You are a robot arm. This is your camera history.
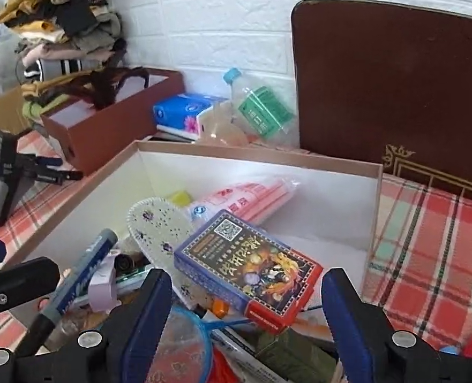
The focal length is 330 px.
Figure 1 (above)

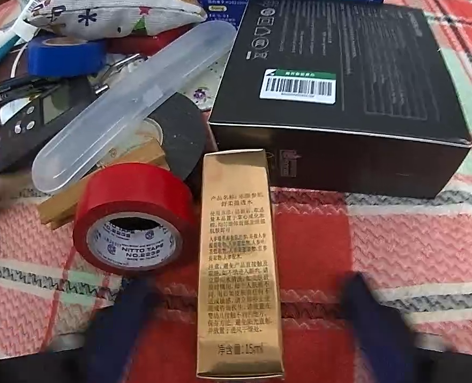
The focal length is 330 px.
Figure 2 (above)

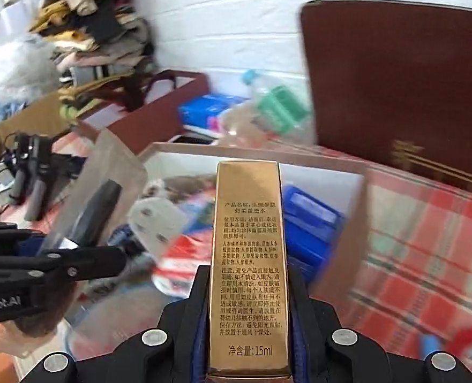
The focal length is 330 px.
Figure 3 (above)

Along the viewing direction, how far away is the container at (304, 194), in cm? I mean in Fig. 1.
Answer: 33.1 cm, roughly.
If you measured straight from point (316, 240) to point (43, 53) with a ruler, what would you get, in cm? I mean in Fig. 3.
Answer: About 123.0 cm.
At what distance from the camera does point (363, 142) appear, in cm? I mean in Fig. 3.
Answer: Point (363, 142) sits about 49.6 cm away.
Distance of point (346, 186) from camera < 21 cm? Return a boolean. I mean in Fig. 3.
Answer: False
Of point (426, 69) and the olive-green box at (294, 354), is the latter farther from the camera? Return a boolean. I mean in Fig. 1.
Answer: False
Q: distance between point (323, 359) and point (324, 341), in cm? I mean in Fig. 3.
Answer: Around 0.6 cm, point to point.
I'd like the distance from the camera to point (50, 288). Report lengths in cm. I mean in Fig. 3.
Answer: Looks like 13.6 cm.
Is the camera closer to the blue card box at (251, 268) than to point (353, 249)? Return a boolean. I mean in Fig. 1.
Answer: True
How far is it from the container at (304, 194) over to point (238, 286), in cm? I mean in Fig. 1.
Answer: It's about 15.5 cm.
